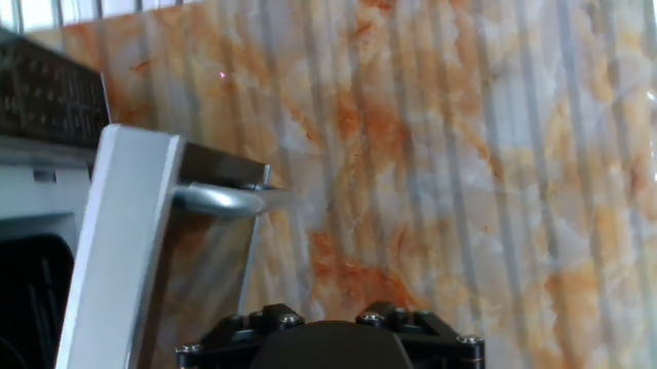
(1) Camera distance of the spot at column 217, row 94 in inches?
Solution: Measured from the camera, the spot at column 217, row 94 is 17.7 inches away.
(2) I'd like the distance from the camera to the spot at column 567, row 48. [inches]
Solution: As far as I can tell, the spot at column 567, row 48 is 17.3 inches from the camera.
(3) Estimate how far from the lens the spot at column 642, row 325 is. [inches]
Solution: Along the camera's viewing axis, the spot at column 642, row 325 is 17.3 inches out.
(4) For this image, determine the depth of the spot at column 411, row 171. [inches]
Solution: The estimated depth of the spot at column 411, row 171 from the camera is 17.5 inches.
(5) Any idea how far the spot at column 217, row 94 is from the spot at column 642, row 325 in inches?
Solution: The estimated distance from the spot at column 642, row 325 to the spot at column 217, row 94 is 18.2 inches.
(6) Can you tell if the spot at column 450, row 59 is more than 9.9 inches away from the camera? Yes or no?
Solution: Yes
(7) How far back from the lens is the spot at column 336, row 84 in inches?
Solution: The camera is separated from the spot at column 336, row 84 by 17.5 inches.
